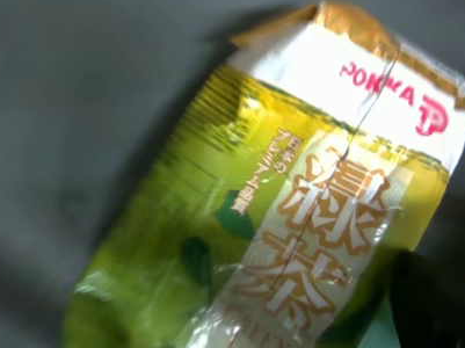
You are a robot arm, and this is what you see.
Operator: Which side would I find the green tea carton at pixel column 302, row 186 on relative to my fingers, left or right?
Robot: right
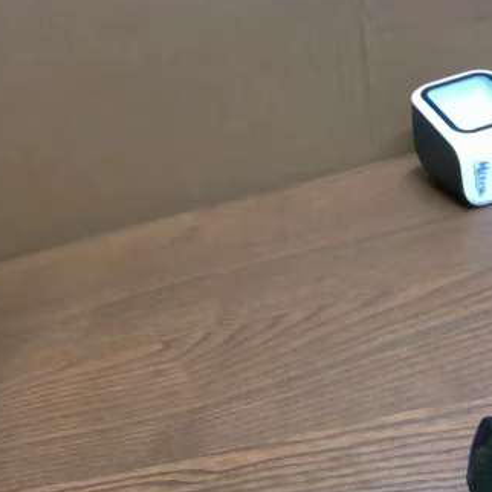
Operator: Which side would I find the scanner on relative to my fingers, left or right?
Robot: right
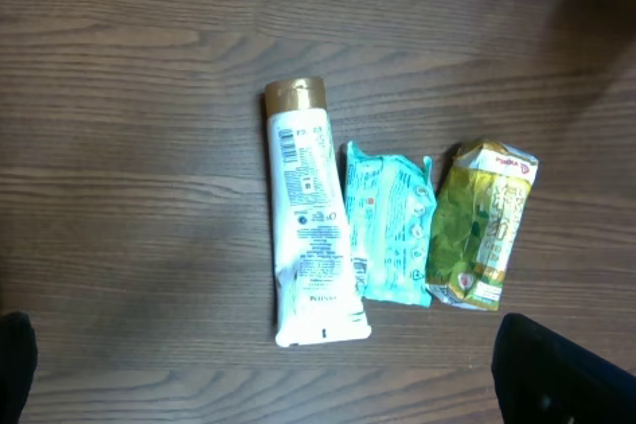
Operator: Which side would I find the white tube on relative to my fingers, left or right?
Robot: right
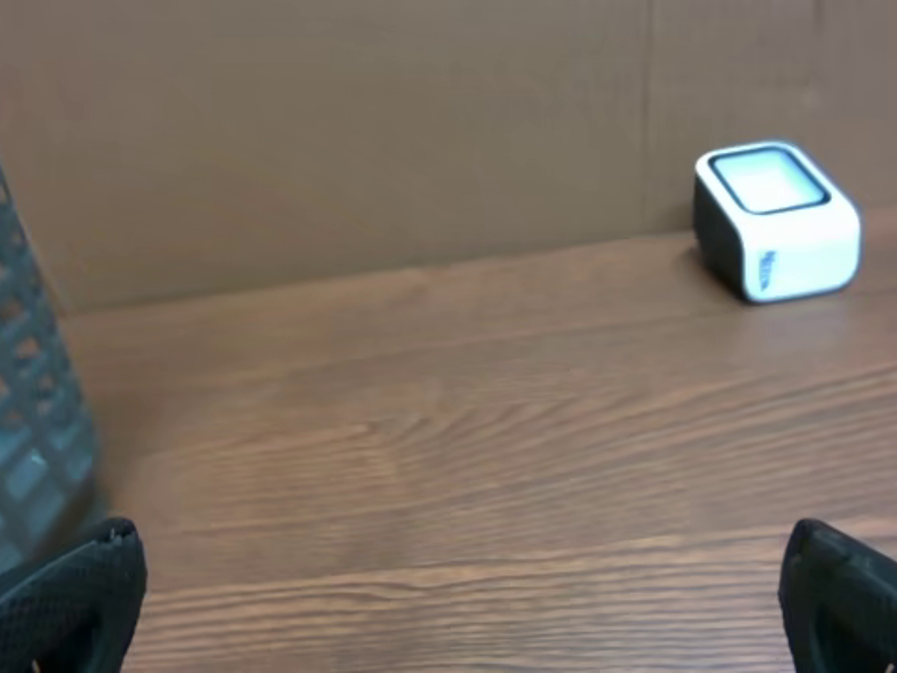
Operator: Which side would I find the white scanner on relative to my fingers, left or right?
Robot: right
